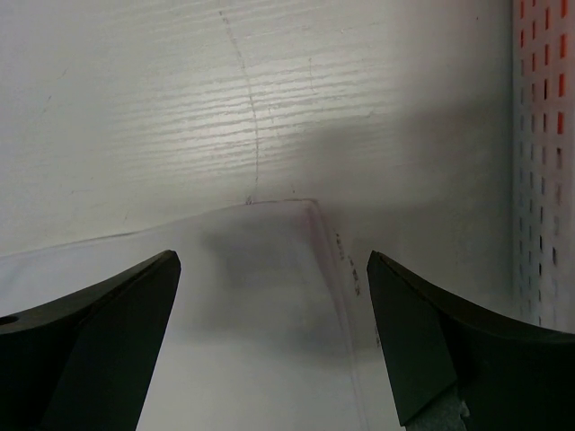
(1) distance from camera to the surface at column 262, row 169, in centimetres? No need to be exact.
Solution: ~17 cm
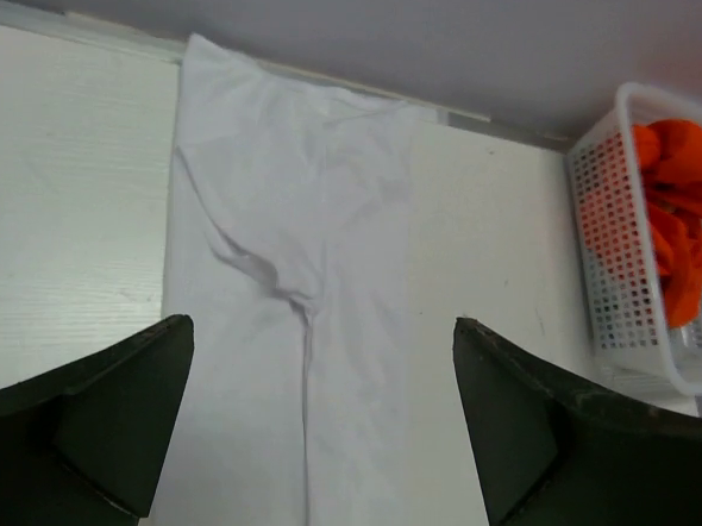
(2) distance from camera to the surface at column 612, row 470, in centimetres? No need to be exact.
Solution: ~6 cm
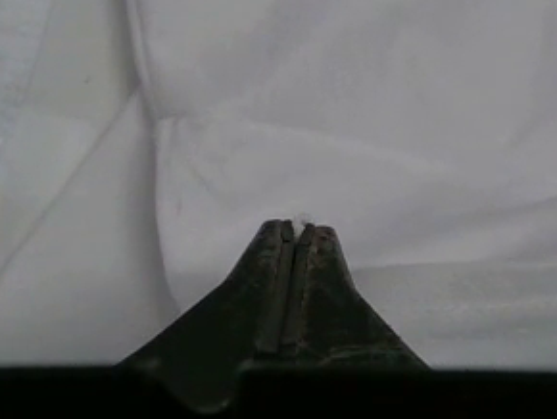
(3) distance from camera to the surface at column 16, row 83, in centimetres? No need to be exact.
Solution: ~21 cm
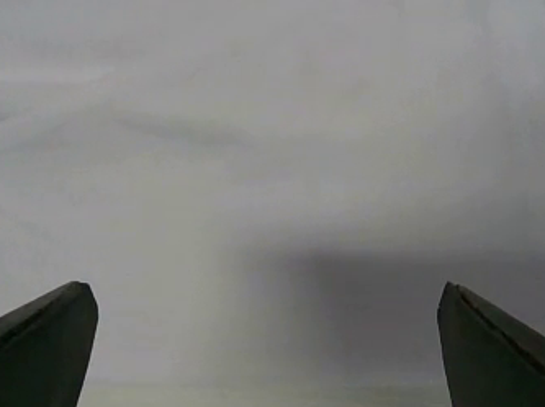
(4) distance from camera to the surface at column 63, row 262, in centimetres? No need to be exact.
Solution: ~27 cm
